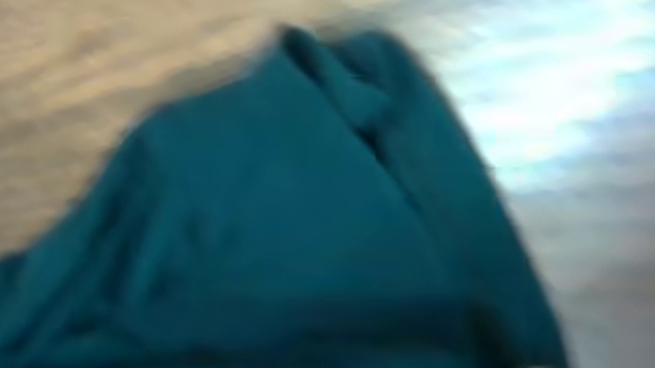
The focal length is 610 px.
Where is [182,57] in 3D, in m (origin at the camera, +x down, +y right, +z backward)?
(-0.049, -0.056, -0.228)

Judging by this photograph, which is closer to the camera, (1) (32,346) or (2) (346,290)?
(2) (346,290)

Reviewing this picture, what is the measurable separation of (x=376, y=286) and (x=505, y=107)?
0.07m

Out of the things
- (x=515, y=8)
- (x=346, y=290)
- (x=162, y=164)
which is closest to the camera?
(x=515, y=8)

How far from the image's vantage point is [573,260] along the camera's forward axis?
0.18m

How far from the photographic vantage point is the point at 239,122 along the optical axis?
0.21 m

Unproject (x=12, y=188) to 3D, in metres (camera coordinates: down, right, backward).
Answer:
(0.002, -0.152, -0.276)

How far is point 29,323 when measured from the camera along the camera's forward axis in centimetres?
25.1

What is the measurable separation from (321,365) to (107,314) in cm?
9.7

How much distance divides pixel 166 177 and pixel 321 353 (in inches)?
3.39

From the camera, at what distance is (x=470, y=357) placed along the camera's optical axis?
0.621 ft

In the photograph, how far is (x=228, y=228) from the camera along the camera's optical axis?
219mm

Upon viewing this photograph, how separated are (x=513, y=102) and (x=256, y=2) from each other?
94mm

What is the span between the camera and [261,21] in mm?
213

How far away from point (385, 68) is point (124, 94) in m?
0.11

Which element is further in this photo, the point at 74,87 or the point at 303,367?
the point at 74,87

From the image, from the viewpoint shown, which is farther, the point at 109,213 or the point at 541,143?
the point at 109,213

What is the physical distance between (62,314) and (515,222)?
18.3 cm

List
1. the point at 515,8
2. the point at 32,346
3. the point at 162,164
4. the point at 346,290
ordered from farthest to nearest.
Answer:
the point at 32,346, the point at 162,164, the point at 346,290, the point at 515,8

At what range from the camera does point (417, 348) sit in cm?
19.5

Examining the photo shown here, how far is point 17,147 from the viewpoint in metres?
0.27

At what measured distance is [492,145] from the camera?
0.604ft

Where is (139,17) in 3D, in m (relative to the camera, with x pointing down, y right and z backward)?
(-0.067, -0.075, -0.236)
